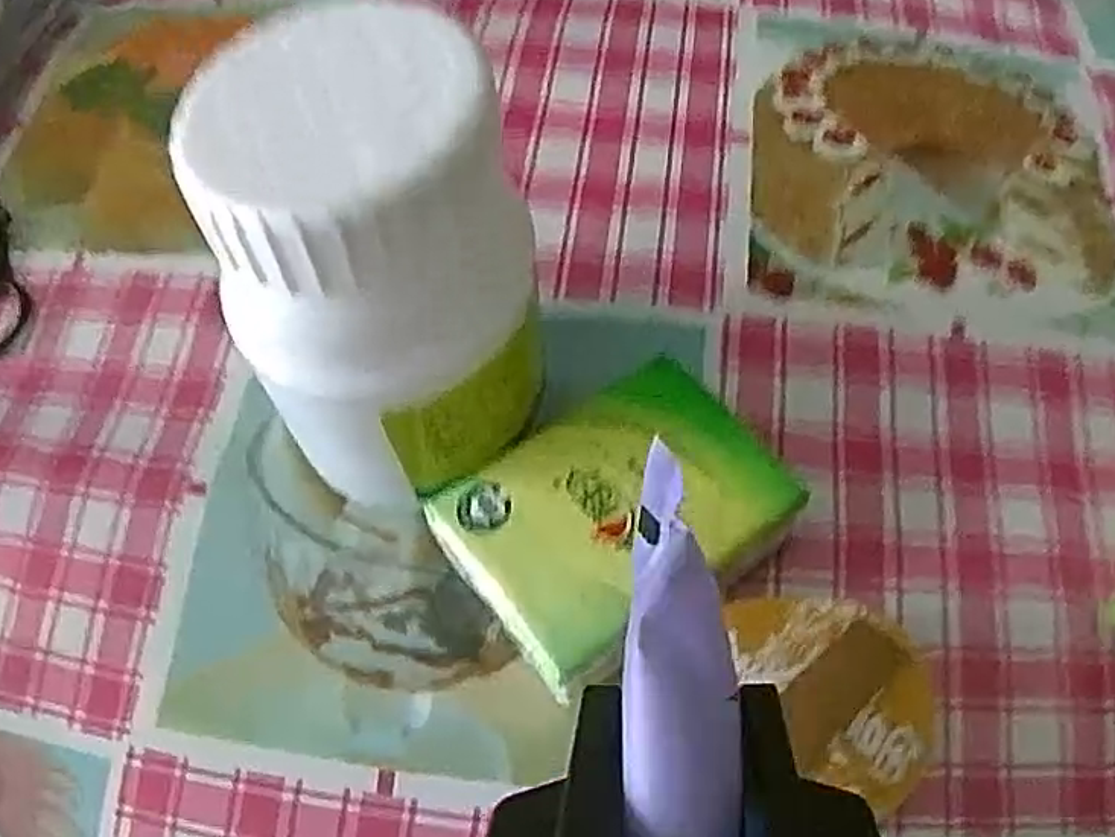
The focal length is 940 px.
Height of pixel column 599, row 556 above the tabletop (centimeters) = 2.2
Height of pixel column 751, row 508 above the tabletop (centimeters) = 2.1
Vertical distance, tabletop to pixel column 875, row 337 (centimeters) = 0.0
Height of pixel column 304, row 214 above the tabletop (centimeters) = 9.7
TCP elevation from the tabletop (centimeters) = 5.6
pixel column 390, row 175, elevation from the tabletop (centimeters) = 9.7
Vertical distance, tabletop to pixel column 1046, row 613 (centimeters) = 0.0
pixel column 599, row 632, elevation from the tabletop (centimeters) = 2.1
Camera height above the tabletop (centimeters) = 18.9
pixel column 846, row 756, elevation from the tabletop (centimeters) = 1.8
